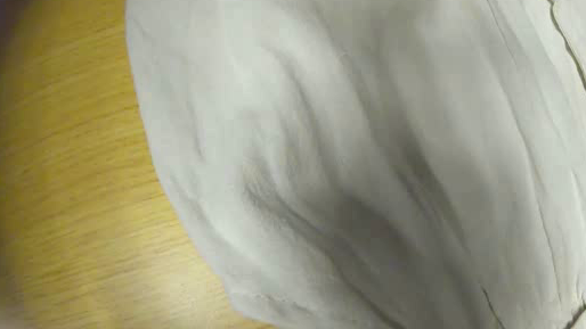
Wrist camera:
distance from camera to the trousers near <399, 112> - 146 millimeters
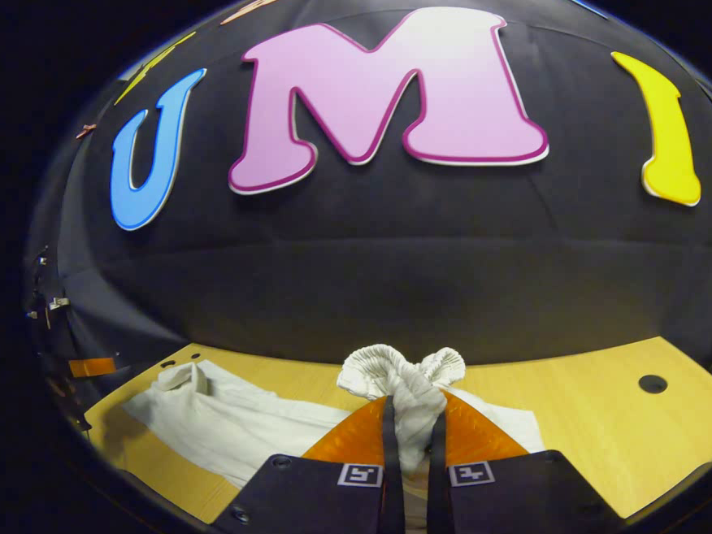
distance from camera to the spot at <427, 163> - 304 millimeters
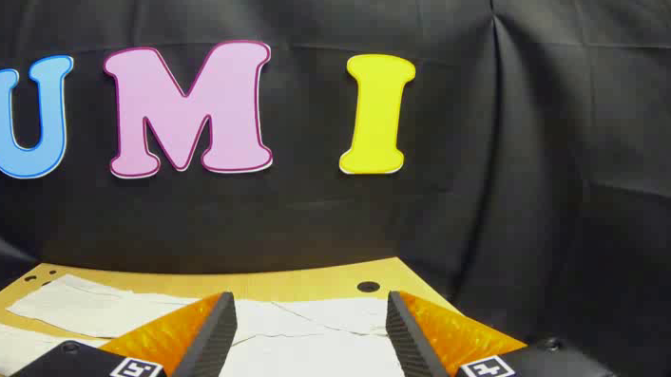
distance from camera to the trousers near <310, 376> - 401 millimeters
